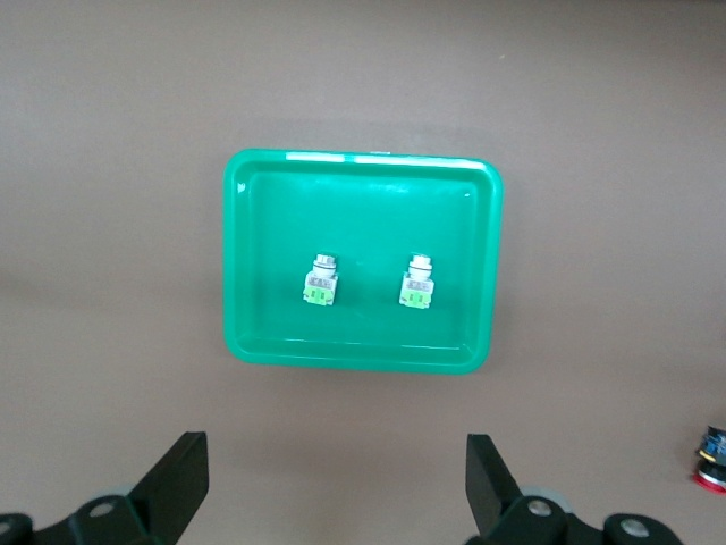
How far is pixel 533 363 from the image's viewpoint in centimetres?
57.6

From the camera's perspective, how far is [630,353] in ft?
1.873

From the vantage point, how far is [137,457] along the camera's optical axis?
615 mm

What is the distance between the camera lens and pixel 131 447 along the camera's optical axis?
61.3 centimetres

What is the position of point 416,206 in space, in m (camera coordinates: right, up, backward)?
(0.063, 0.089, -0.546)

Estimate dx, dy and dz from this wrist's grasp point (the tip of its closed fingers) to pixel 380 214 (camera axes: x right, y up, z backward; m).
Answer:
(0.028, 0.141, -0.385)

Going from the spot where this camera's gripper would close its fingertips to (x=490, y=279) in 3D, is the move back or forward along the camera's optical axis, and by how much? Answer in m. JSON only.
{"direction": "forward", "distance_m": 0.369}

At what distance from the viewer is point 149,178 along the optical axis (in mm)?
551

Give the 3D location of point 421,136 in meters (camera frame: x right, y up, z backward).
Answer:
(0.067, 0.171, -0.533)

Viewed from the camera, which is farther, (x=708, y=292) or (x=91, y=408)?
(x=91, y=408)

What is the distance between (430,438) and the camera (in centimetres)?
59.8

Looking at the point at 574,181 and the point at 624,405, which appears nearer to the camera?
the point at 574,181

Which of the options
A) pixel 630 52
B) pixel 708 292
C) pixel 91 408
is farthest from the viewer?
pixel 91 408

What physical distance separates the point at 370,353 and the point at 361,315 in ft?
0.166

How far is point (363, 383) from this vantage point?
0.588 meters

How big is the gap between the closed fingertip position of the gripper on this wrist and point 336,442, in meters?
0.469

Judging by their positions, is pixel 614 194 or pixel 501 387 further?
pixel 501 387

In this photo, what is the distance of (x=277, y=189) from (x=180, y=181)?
0.123 meters

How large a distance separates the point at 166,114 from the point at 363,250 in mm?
295

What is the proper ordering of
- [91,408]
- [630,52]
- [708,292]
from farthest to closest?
[91,408] → [708,292] → [630,52]

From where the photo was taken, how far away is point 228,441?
0.607 m

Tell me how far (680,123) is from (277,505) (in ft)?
2.371

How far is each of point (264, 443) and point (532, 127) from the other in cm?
53.9

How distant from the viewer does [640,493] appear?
60.4 cm

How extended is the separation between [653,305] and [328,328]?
420 millimetres

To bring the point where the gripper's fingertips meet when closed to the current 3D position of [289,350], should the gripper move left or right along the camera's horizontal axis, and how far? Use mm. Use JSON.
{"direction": "left", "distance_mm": 87}

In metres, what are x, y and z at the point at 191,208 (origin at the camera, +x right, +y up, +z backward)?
(-0.222, 0.088, -0.555)
